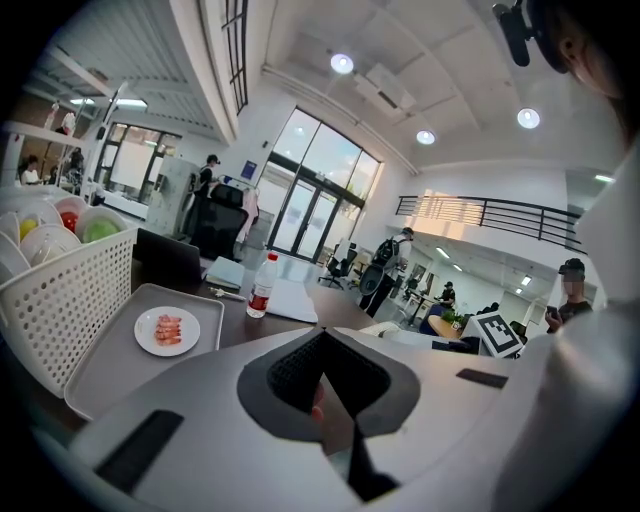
The real-world distance between the surface at (396,136) and the surface at (217,186) is approximately 18 ft.
Between the surface at (232,216) and the surface at (396,136), the more distant from the lens is the surface at (396,136).
Looking through the camera, the surface at (419,132) is about 10 ft away.
The z-distance from the camera to the surface at (322,143) is 13 ft.
The camera is separated from the surface at (217,186) by 4 ft.
The surface at (386,307) is at a depth of 12 ft.
